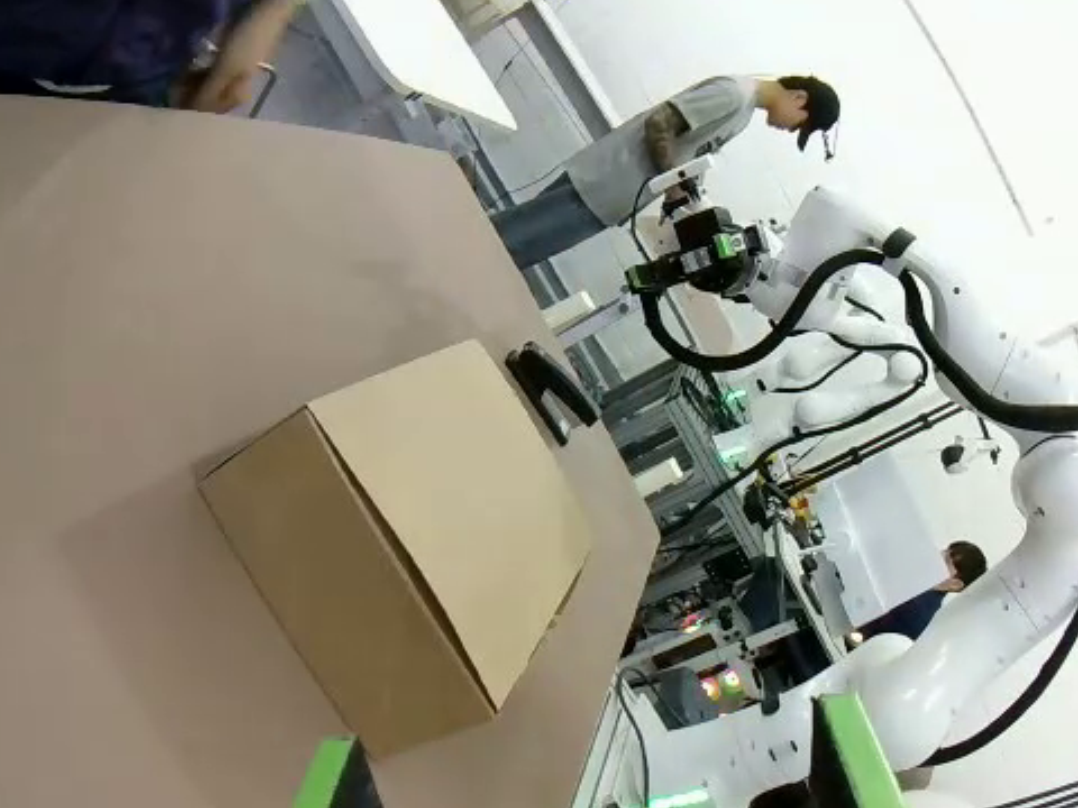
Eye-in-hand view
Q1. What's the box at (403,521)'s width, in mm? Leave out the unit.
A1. 176

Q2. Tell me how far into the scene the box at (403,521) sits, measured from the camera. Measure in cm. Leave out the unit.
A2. 39.2

